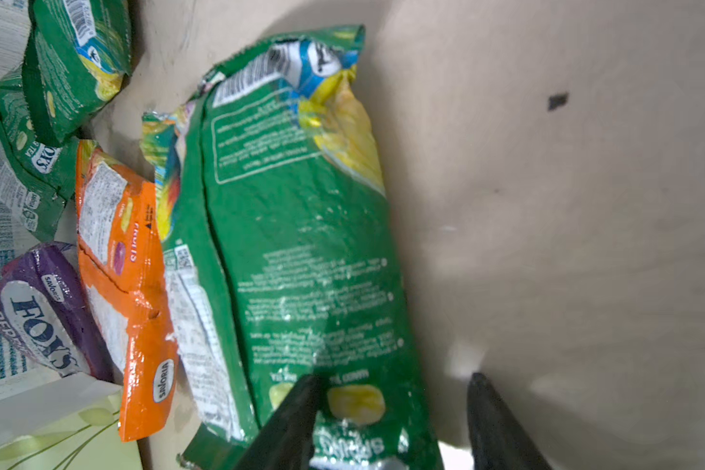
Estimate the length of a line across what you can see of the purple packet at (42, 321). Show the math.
True size ≈ 10.1 cm
Opposite edges: (22, 256), (59, 373)
Size in the image = √((59 − 22)² + (373 − 256)²) = 123 px
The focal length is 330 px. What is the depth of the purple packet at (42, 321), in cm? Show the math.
Distance from the camera = focal length × true size / size in the image = 330 × 10.1 / 123 = 27.1 cm
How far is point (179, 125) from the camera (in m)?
0.127
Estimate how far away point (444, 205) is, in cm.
10.2
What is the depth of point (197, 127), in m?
0.115
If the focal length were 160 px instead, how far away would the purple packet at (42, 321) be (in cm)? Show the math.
Distance from the camera = focal length × true size / size in the image = 160 × 10.1 / 123 = 13.1 cm
